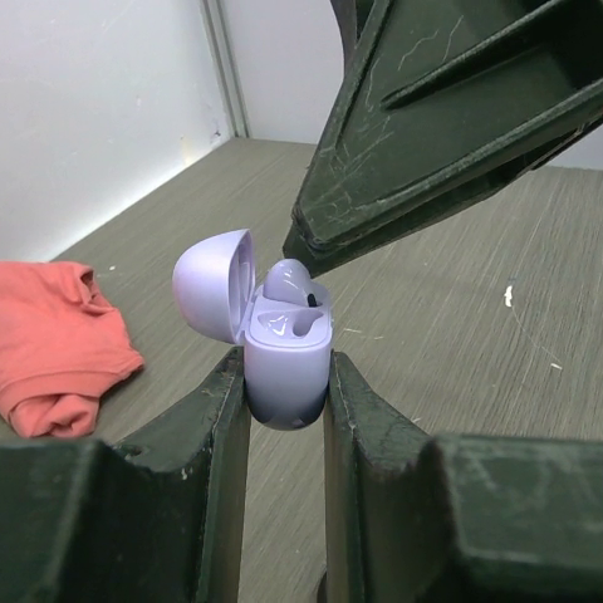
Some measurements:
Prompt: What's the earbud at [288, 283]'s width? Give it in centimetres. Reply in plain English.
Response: 1.2 centimetres

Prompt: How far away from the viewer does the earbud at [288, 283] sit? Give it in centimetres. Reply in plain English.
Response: It's 12.9 centimetres away.

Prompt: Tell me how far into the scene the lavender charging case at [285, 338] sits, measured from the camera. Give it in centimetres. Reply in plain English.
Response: Around 11.1 centimetres.

